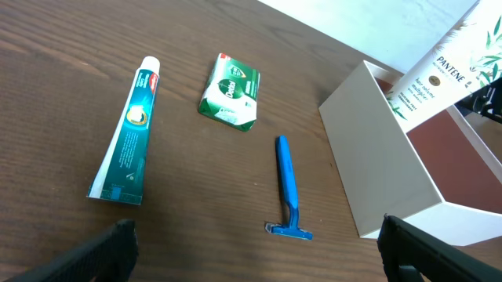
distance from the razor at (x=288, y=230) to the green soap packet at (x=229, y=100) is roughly 0.134 metres
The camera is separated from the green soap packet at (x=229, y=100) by 0.255 metres.
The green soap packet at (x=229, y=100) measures 0.055 metres across.
